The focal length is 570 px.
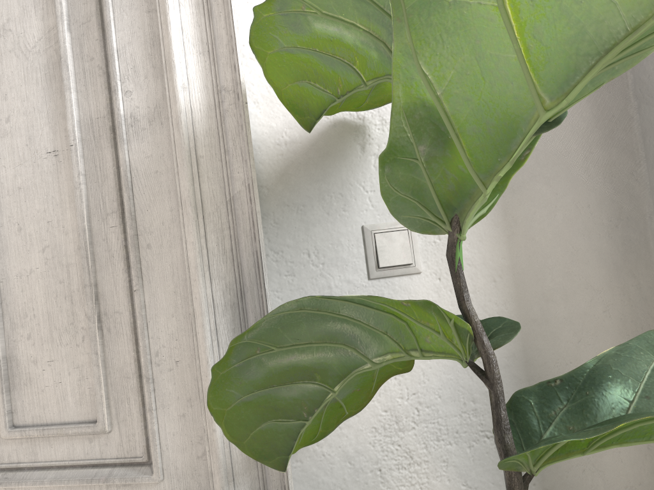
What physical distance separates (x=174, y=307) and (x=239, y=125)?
27 centimetres

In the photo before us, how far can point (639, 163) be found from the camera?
90 cm

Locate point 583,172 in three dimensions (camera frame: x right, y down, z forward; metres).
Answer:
(0.40, -0.12, 0.89)

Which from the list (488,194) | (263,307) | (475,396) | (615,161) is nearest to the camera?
(488,194)

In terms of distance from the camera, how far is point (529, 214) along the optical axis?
2.86 feet

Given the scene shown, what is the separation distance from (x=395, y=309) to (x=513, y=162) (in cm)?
17

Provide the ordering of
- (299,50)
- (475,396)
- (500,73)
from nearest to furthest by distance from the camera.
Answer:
(500,73), (299,50), (475,396)

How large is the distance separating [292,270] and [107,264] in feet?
0.94

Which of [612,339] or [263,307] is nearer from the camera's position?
[263,307]

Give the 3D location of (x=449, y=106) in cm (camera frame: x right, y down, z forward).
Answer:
(9, -11, 42)

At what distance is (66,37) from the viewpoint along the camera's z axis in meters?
0.88

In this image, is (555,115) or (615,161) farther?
(615,161)

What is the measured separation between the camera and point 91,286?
0.86 metres

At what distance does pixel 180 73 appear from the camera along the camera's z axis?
796 mm

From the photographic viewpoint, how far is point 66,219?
88cm

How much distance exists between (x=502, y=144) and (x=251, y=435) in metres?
0.45

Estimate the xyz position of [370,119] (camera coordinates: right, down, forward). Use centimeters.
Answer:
(7, -19, 85)

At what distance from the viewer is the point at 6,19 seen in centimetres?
92

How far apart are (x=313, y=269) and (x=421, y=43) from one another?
1.53 ft

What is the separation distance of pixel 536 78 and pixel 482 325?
0.23 metres

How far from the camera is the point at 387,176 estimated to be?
48 cm

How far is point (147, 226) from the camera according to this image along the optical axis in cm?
82
